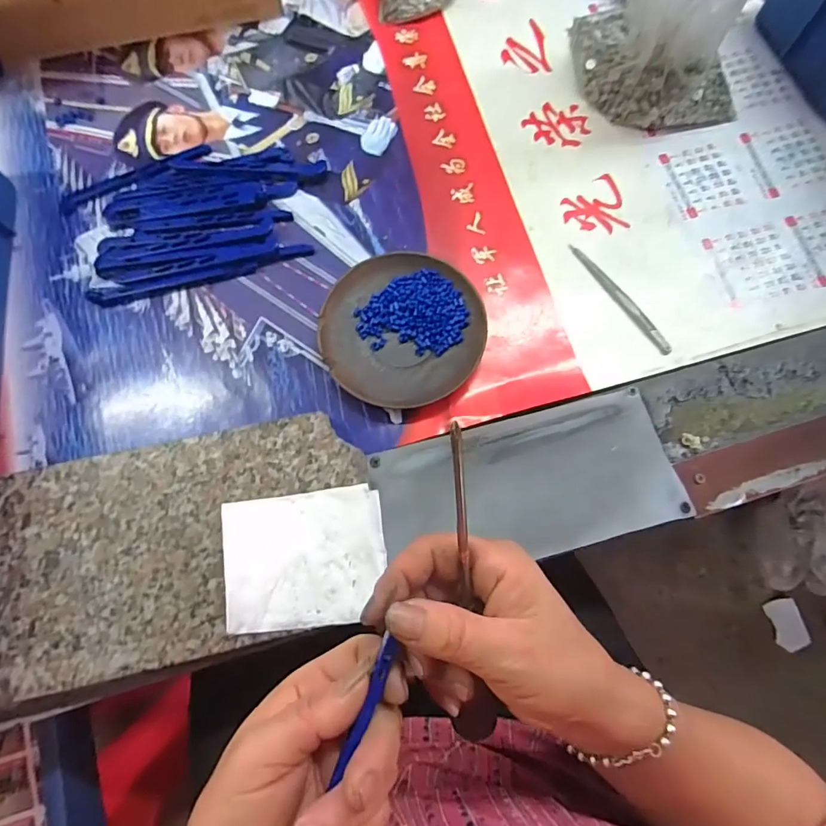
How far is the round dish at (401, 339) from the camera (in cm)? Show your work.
Edges: (317, 330), (488, 330)
Actual size parallel to the image plane ~ 12.3 cm
Size in pixels = 488 - 317 = 171 px
Focal length ~ 480 px
Depth = focal length * actual size / size in pixels = 480 * 12.3 / 171 = 34.5 cm
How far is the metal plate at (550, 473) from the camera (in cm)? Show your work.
Edges: (383, 528), (666, 454)
Actual size parallel to the image plane ~ 19.6 cm
Size in pixels = sqrt((666 - 383)**2 + (528 - 454)**2) = 293 px
Depth = focal length * actual size / size in pixels = 480 * 19.6 / 293 = 32.1 cm
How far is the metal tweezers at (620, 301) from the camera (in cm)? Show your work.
Edges: (573, 245), (670, 353)
Actual size parallel to the image plane ~ 10.7 cm
Size in pixels = sqrt((670 - 573)**2 + (353 - 245)**2) = 145 px
Depth = focal length * actual size / size in pixels = 480 * 10.7 / 145 = 35.4 cm
